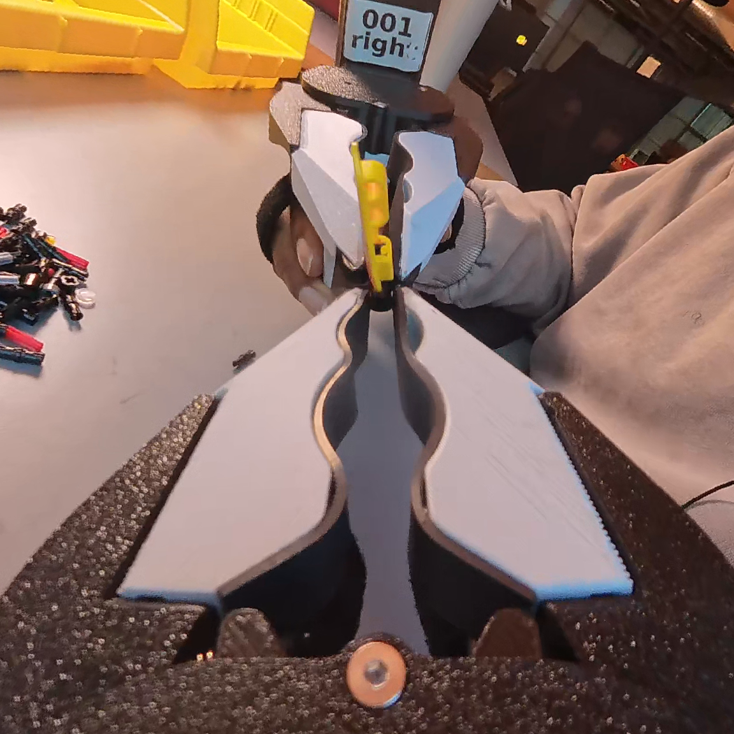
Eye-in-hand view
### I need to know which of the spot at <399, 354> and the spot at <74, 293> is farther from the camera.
The spot at <74, 293> lies farther out.

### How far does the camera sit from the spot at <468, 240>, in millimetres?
356 mm, roughly.

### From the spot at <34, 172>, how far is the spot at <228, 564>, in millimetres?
310 mm

